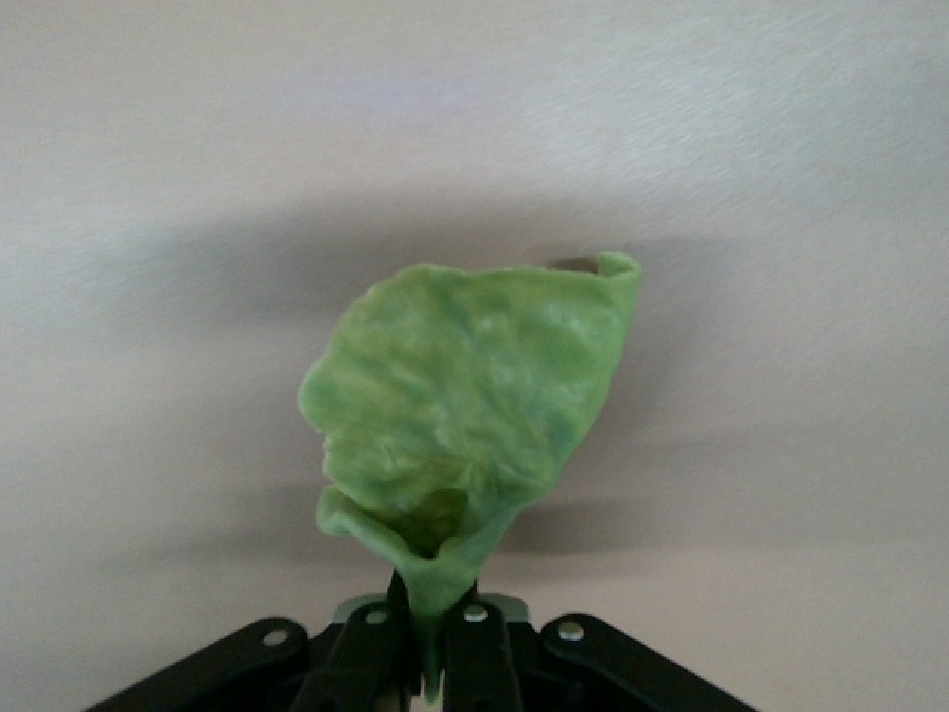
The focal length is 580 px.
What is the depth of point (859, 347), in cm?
14.7
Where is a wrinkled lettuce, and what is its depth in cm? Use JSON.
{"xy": [452, 393], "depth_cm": 11.7}
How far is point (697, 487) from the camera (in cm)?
16.3
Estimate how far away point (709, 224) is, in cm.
14.2
